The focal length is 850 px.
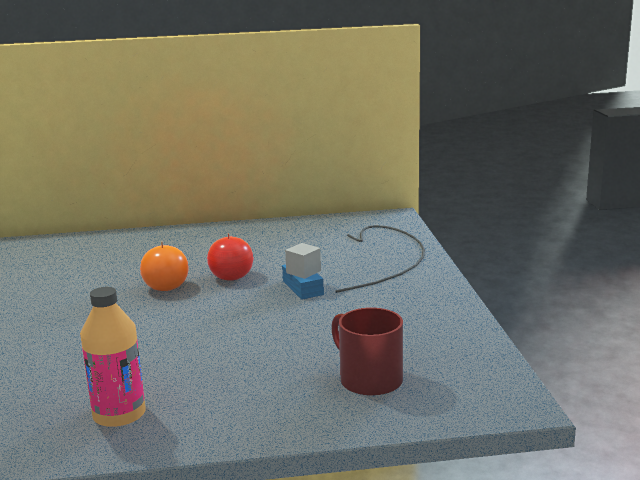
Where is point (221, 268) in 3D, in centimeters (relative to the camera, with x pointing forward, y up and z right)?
(138.4, -4.7, -16.1)

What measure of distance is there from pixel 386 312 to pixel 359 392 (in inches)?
4.33

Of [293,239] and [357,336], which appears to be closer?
[357,336]

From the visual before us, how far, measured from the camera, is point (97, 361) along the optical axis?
38.76 inches

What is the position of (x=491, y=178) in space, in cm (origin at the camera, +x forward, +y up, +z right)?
(405.0, 29.5, 82.2)

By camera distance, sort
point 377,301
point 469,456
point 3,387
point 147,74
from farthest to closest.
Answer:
point 147,74
point 377,301
point 3,387
point 469,456

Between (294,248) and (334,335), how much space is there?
0.852ft

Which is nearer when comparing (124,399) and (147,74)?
(124,399)

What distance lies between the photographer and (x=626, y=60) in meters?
6.005

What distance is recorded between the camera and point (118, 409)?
3.305 feet

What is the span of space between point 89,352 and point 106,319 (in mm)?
45

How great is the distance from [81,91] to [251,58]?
0.324m

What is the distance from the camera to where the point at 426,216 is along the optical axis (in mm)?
3565

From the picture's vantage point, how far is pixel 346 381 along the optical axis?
1.074 metres

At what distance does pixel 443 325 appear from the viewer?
1.237 m

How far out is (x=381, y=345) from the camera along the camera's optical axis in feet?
3.407

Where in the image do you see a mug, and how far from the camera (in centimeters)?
(369, 354), 104.1 centimeters

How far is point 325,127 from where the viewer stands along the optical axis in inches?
65.51
